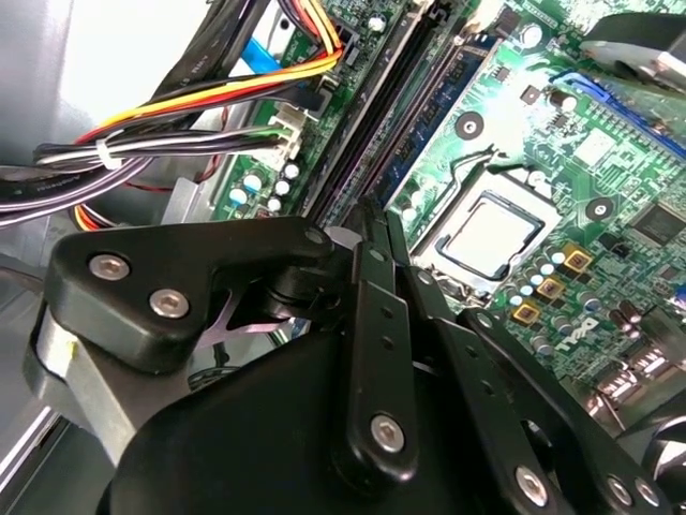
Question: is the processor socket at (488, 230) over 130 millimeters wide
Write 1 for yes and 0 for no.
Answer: 0

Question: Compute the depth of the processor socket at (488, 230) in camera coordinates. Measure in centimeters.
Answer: Approximately 19.7 centimeters.

